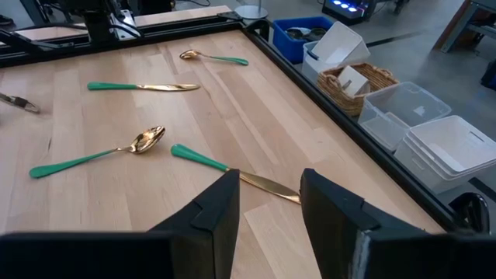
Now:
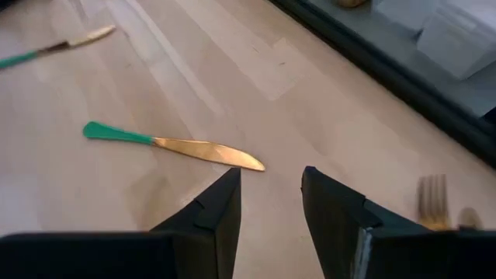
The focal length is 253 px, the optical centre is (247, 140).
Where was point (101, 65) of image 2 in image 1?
[187, 108]
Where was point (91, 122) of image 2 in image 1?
[177, 144]
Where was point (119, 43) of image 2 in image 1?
[202, 97]
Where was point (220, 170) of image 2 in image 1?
[275, 199]
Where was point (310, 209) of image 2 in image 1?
on the gripper
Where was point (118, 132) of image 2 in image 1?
[200, 156]
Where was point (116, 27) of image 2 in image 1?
[200, 86]
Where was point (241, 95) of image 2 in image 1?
[292, 155]
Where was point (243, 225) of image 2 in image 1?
[290, 238]
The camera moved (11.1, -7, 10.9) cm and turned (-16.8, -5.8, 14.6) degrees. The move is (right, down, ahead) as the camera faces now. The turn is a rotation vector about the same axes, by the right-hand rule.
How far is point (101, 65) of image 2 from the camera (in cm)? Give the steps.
Match in image 1: (187, 108)
Lens distortion: small
Corrected for the turn = (187, 108) rotated by (16.8, 5.8, -14.6) degrees = (194, 44)
Shift in x = 194 - 101 = 93 px
Pixels from centre = 194 - 247 = -53 px
Depth = (focal length * move right - pixels from centre * move ahead) / shift = (253 * 11.1 - (-53) * 10.9) / 93 = (2808.3 - (-577.7)) / 93 = 3386 / 93 = 36.4 cm
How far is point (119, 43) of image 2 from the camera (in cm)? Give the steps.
Match in image 1: (202, 97)
Lens distortion: small
Corrected for the turn = (202, 97) rotated by (16.8, 5.8, -14.6) degrees = (205, 27)
Shift in x = 205 - 119 = 86 px
Pixels from centre = 205 - 247 = -42 px
Depth = (focal length * move right - pixels from centre * move ahead) / shift = (253 * 11.1 - (-42) * 10.9) / 86 = (2808.3 - (-457.8)) / 86 = 3266.1 / 86 = 38.0 cm
